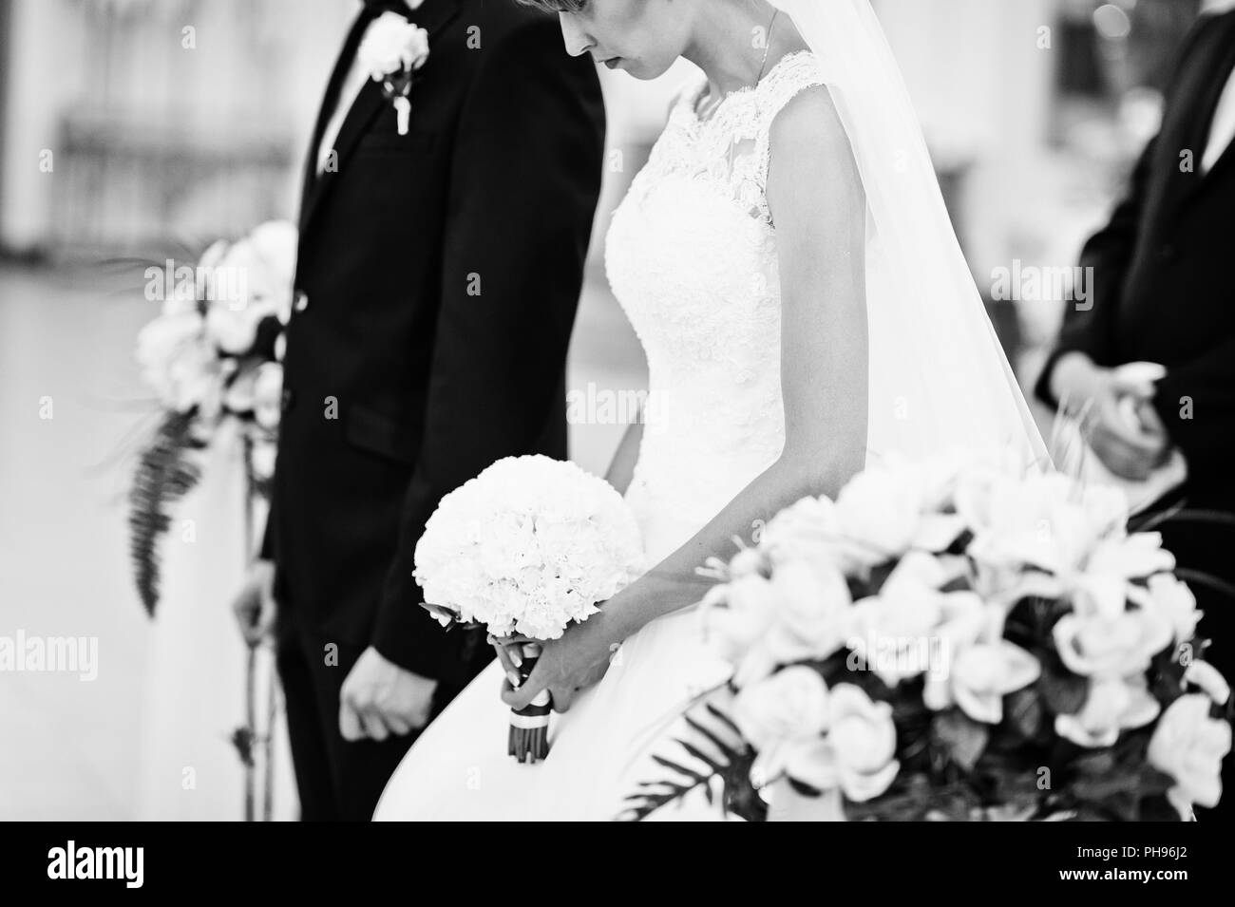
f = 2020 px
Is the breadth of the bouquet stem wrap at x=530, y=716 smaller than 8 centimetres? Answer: yes
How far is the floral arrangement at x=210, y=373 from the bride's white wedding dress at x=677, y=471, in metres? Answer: The Euclidean distance from the floral arrangement at x=210, y=373 to the bride's white wedding dress at x=677, y=471 measures 0.646 metres.
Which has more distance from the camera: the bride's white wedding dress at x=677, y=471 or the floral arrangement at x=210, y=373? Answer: Between the floral arrangement at x=210, y=373 and the bride's white wedding dress at x=677, y=471, the more distant from the lens is the floral arrangement.
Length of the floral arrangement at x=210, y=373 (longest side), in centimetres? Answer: From one end to the other, the floral arrangement at x=210, y=373 is roughly 46.4 centimetres.
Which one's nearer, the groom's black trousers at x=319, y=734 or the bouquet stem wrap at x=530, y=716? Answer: Of the two, the groom's black trousers at x=319, y=734 and the bouquet stem wrap at x=530, y=716, the one nearest the camera is the bouquet stem wrap.
